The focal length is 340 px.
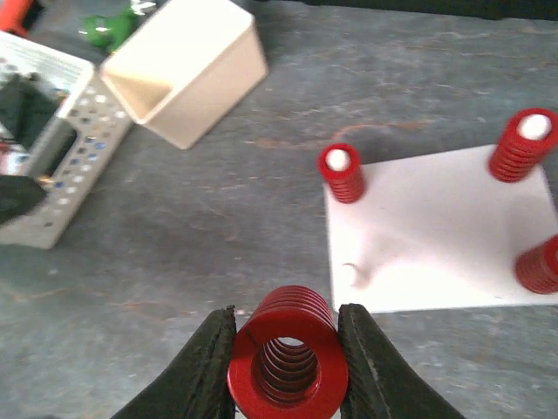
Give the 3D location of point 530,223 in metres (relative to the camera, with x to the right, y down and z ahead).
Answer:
(0.177, 0.010, 0.234)

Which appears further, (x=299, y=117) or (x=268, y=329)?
(x=299, y=117)

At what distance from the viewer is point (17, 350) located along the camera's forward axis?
0.35m

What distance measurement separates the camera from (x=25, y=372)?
342mm

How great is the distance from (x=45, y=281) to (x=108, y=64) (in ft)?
0.81

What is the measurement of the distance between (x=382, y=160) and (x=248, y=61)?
16.4 centimetres

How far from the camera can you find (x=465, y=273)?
0.24m

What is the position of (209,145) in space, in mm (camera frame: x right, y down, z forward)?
(-71, -67, 362)

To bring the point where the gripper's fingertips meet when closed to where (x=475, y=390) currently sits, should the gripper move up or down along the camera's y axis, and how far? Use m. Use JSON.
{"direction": "down", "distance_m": 0.089}

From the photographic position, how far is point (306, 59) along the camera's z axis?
35.9cm

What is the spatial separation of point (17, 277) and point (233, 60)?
0.35 metres

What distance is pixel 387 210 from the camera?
26.7 centimetres

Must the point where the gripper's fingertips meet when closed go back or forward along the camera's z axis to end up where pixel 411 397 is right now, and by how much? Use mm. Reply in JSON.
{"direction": "back", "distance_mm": 46}

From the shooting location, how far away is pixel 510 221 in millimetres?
238

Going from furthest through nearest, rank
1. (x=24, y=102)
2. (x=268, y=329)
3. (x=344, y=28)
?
(x=24, y=102)
(x=344, y=28)
(x=268, y=329)

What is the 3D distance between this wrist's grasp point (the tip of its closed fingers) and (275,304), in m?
0.007

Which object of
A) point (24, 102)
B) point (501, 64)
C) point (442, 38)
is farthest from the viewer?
point (24, 102)

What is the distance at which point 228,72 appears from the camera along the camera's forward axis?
32.9 centimetres

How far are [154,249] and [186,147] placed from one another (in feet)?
0.37

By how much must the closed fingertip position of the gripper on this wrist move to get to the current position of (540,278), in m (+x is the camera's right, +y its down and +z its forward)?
(0.154, 0.009, 0.101)

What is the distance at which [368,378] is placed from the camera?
62 mm

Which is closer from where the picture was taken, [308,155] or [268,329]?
[268,329]

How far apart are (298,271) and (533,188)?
185 mm

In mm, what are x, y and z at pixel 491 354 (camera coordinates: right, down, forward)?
(146, 100, 228)

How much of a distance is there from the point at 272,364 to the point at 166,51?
373mm

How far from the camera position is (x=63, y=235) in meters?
0.39

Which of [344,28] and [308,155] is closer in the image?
[308,155]
